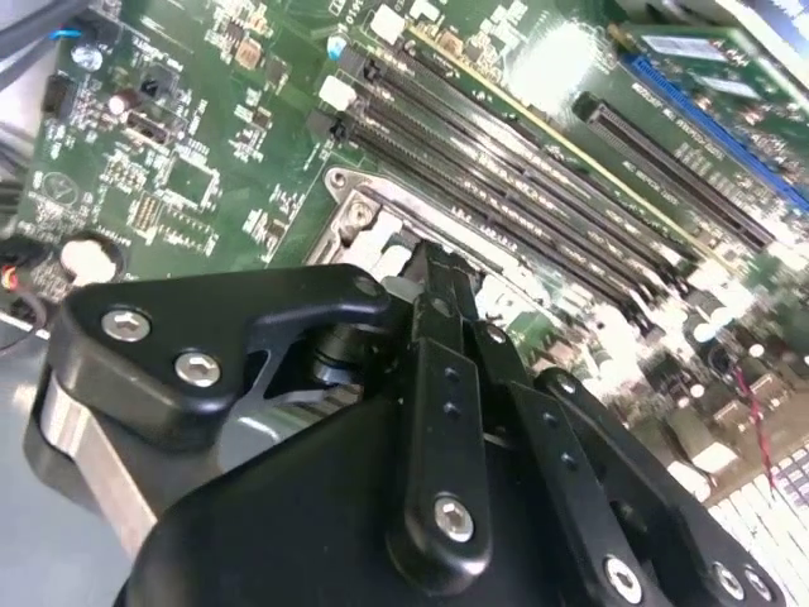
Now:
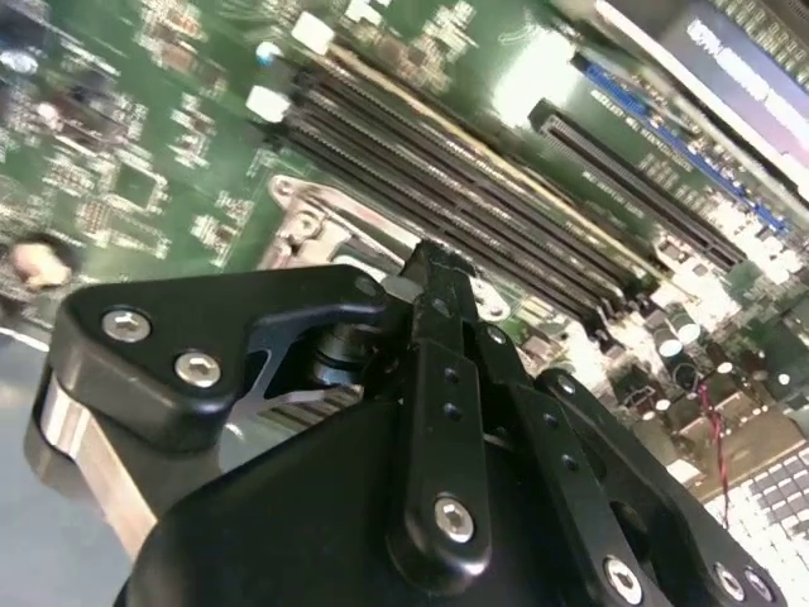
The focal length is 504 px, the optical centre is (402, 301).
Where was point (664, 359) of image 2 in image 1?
[697, 345]
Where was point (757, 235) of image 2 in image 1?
[783, 219]
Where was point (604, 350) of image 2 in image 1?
[645, 335]
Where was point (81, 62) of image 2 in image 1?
[150, 59]
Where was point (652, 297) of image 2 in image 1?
[689, 281]
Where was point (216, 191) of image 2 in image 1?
[272, 185]
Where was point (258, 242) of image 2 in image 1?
[308, 235]
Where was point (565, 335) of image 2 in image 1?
[601, 324]
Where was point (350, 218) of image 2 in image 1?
[404, 208]
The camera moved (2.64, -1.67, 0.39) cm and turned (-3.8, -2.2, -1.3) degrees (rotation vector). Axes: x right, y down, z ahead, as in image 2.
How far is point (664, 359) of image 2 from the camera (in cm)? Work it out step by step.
Same point in image 1: (697, 345)
Lens distortion: small
Without the rotation = (697, 345) rotated by (3.8, 2.2, 1.3) degrees = (722, 319)
Disparity in x = 722 − 664 = 58 px
Pixels from centre = 722 − 402 = 320 px
Depth = (focal length × move right − pixels from centre × move ahead) ÷ disparity = (504 × 2.64 − 320 × 0.39) ÷ 58 = (1330.56 − 124.8) ÷ 58 = 1205.76 ÷ 58 = 20.8 cm
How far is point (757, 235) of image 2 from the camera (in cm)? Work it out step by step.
Same point in image 1: (783, 219)
Lens distortion: small
Without the rotation = (783, 219) rotated by (3.8, 2.2, 1.3) degrees = (822, 190)
Disparity in x = 822 − 757 = 65 px
Pixels from centre = 822 − 402 = 420 px
Depth = (focal length × move right − pixels from centre × move ahead) ÷ disparity = (504 × 2.64 − 420 × 0.39) ÷ 65 = (1330.56 − 163.8) ÷ 65 = 1166.76 ÷ 65 = 18.0 cm
